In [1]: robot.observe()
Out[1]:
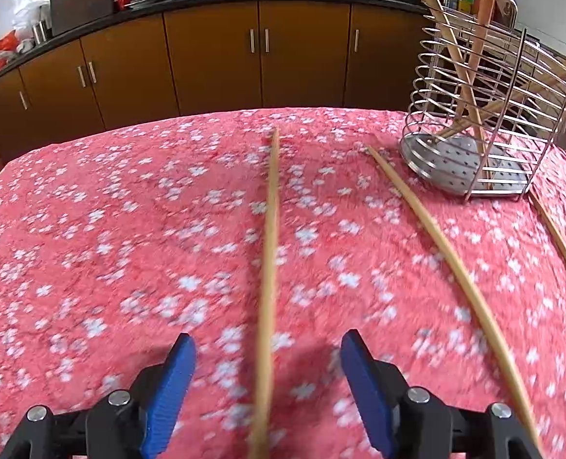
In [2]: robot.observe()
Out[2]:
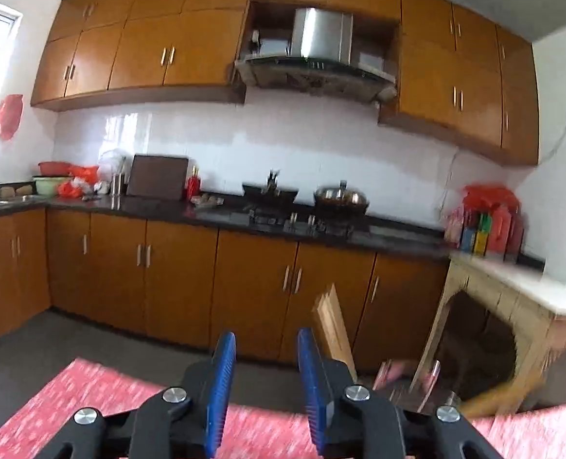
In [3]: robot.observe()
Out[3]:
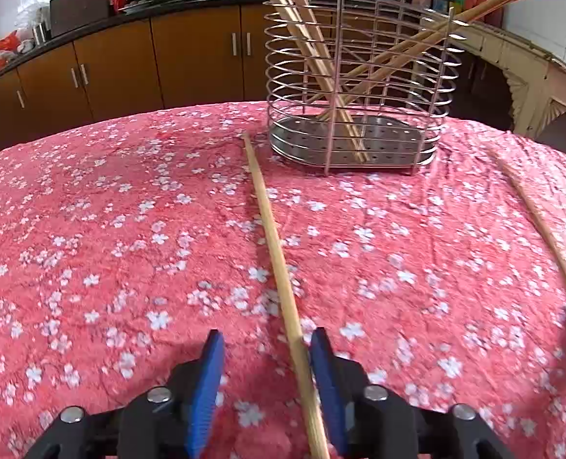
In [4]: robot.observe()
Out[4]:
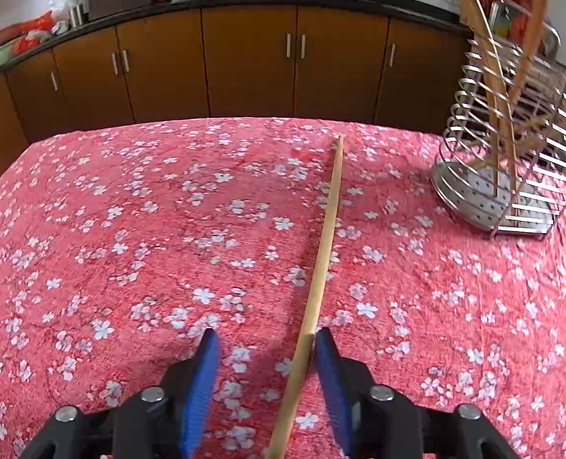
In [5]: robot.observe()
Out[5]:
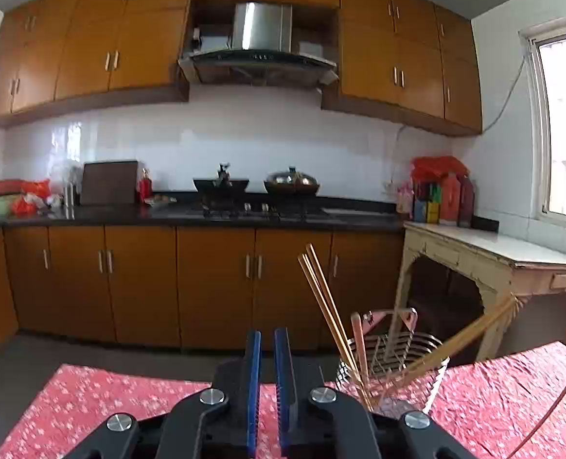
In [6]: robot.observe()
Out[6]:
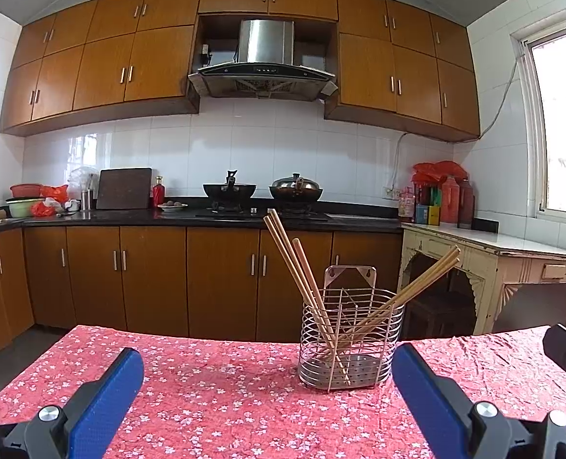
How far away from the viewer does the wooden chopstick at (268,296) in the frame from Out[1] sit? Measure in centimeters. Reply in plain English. The depth is 13.4 cm.
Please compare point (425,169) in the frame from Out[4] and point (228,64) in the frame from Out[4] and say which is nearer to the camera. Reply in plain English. I'd say point (425,169) in the frame from Out[4].
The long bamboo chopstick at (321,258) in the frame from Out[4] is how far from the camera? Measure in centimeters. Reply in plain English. That's 15.2 cm.
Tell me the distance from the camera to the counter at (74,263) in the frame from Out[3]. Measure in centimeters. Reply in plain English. It's about 14.6 cm away.
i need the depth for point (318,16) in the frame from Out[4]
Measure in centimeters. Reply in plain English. Somewhere near 94.1 cm.
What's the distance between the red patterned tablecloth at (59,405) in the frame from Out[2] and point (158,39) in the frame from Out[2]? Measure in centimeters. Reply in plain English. It's about 182.2 cm.
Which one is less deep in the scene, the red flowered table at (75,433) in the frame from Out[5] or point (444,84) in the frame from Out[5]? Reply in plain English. The red flowered table at (75,433) in the frame from Out[5] is closer.
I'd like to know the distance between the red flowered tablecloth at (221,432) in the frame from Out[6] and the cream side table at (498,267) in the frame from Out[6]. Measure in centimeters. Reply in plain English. Estimated: 90.4 cm.
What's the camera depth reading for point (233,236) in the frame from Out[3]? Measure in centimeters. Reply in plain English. Roughly 16.4 cm from the viewpoint.
